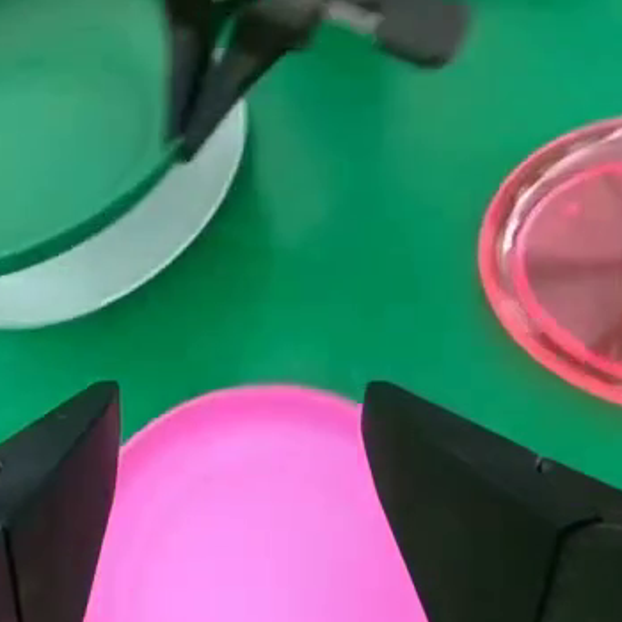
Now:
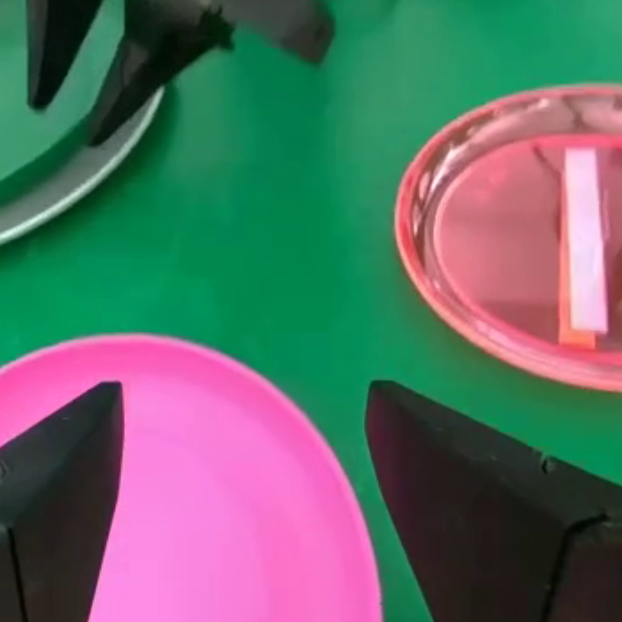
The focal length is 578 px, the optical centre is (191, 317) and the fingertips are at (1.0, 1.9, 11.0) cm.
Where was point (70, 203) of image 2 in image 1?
[174, 258]
